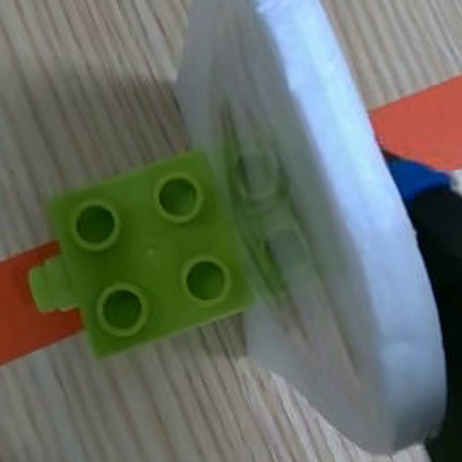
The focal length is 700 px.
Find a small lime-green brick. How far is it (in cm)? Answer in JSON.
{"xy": [154, 257], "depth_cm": 13.7}
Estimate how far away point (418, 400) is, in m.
0.085
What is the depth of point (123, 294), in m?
0.136
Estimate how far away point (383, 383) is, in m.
0.085
